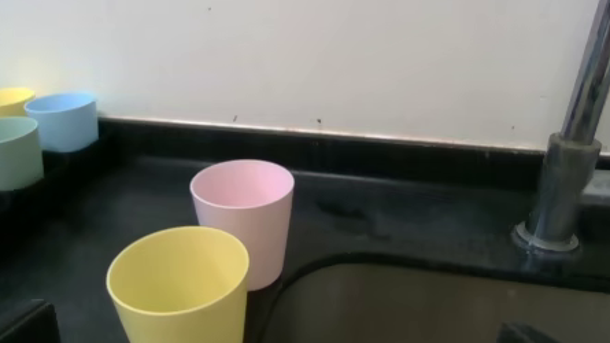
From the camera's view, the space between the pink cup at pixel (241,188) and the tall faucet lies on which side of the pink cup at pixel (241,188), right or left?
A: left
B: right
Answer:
B
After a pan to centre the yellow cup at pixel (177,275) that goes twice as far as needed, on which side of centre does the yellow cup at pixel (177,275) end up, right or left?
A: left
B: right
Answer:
B
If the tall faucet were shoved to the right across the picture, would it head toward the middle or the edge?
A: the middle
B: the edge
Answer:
B
